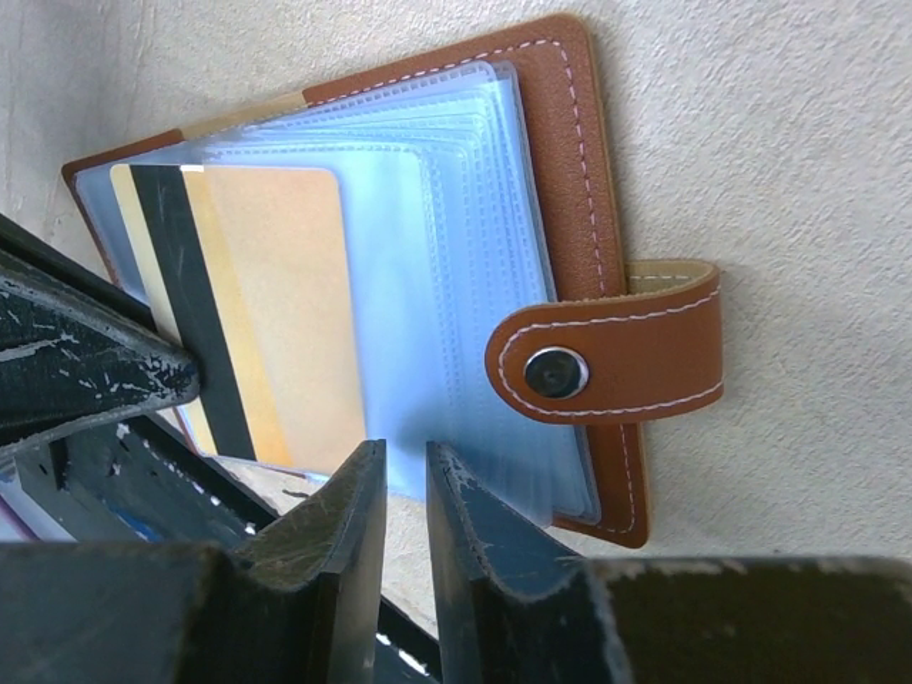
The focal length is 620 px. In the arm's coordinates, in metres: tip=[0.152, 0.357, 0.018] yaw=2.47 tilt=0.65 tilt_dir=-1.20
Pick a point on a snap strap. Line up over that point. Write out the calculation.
Snap strap: pixel (603, 356)
Spot straight below the gripper: (411, 454)
Gap right in the image ≈ 0.046 m
Gap up in the image ≈ 0.048 m
Image right, in the arm's axes = (cos(yaw), sin(yaw)) = (cos(2.47), sin(2.47)) = (-0.783, 0.622)
Image up, in the arm's axes = (-sin(yaw), cos(yaw)) = (-0.622, -0.783)
Move = gap right × image right + gap up × image up = 0.046 × (-0.783, 0.622) + 0.048 × (-0.622, -0.783) = (-0.066, -0.009) m
Goal = tip + move = (0.152, 0.357) + (-0.066, -0.009) = (0.086, 0.348) m
Length of the move = √((-0.066)² + (-0.009)²) = 0.067 m
Lined up before the move (within 0.02 m)? 0.067 ≥ 0.02, so no
